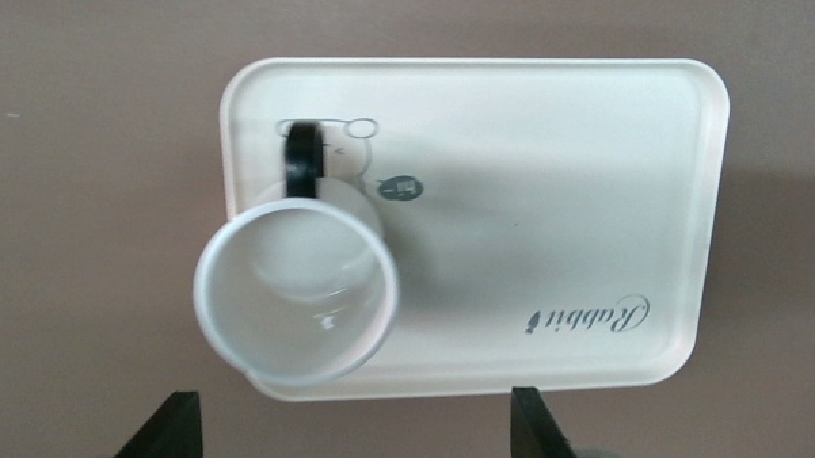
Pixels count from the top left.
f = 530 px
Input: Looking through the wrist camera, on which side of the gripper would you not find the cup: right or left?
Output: Right
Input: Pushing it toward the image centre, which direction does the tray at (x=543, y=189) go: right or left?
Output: Left
